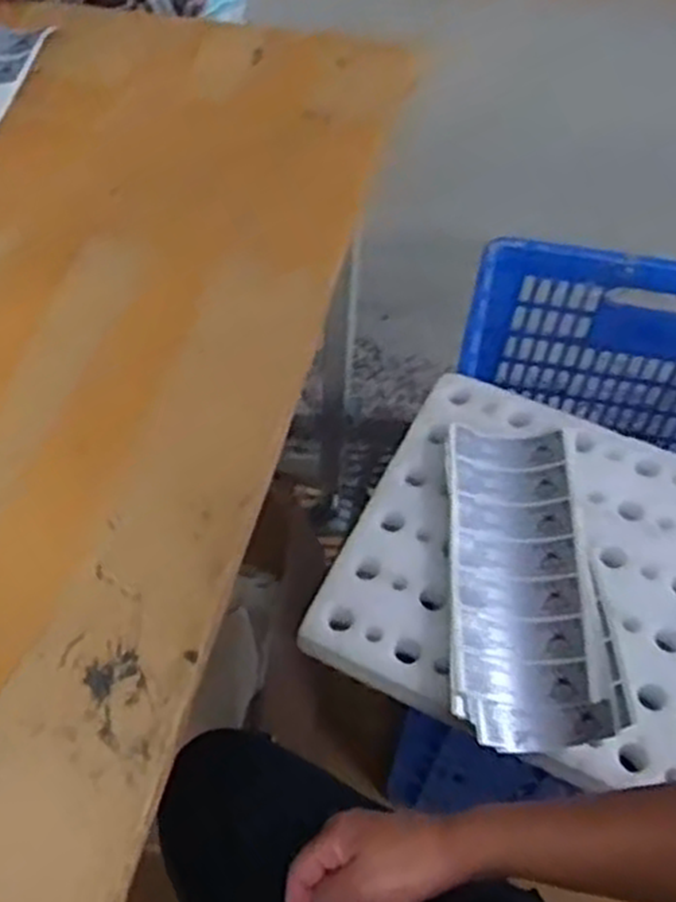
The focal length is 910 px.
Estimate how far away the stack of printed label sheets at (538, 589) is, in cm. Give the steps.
Opposite edges: (525, 435), (544, 753)
Physical size: about 30.7 cm
Size in the image = sqrt((544 - 525)^2 + (753 - 435)^2) = 319 px
Distance = focal length * physical size / size in the image = 910 * 30.7 / 319 = 87.6 cm
